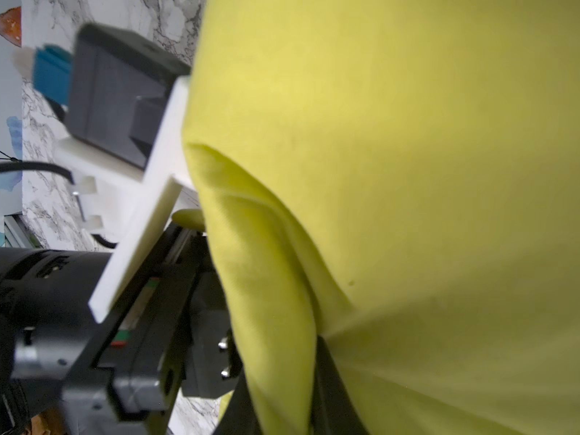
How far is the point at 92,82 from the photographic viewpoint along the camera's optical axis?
0.069m

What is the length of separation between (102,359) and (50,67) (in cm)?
9.4

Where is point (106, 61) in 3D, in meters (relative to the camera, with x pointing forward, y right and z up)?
(0.067, -0.052, 0.041)

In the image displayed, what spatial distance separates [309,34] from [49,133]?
0.414m

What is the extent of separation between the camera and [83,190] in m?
0.084

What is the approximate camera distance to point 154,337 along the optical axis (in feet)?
0.289

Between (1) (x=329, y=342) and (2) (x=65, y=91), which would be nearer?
(2) (x=65, y=91)

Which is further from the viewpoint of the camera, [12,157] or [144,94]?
[12,157]

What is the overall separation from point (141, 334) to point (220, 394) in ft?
0.161

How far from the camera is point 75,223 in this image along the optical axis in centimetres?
30.9

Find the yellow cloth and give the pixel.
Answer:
(421,188)

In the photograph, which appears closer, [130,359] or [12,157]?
[130,359]

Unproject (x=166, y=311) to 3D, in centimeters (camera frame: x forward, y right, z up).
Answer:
(9.5, -4.9, -3.5)

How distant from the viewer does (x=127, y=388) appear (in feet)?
0.264

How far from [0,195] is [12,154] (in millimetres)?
78

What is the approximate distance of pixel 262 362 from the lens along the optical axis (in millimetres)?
70

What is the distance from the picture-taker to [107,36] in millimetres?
66

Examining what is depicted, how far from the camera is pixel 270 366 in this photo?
0.070 meters
